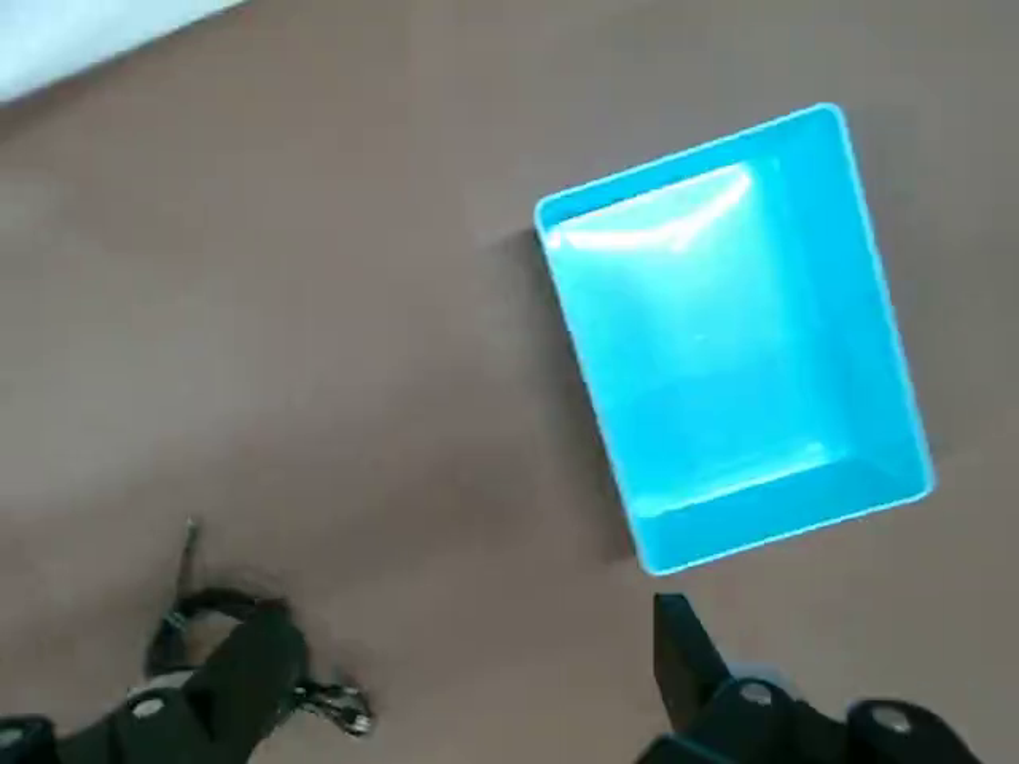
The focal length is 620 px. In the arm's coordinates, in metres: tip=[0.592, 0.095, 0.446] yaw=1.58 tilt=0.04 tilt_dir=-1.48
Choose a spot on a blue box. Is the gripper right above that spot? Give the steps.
Blue box: at (765, 532)
Spot straight below the gripper: (524, 386)
Gap right in the picture ≈ 0.206 m
Gap up in the picture ≈ -0.117 m
Picture right, in the arm's axes = (cos(yaw), sin(yaw)) = (cos(1.58), sin(1.58)) = (-0.009, 1.000)
Picture up, in the arm's axes = (-sin(yaw), cos(yaw)) = (-1.000, -0.009)
Move = gap right × picture right + gap up × picture up = 0.206 × (-0.009, 1.000) + (-0.117) × (-1.000, -0.009) = (0.115, 0.207) m
Goal = tip + move = (0.592, 0.095) + (0.115, 0.207) = (0.707, 0.302) m
Distance to move = √(0.115² + 0.207²) = 0.237 m
Lined up (within 0.02 m)? 0.237 ≥ 0.02, so no
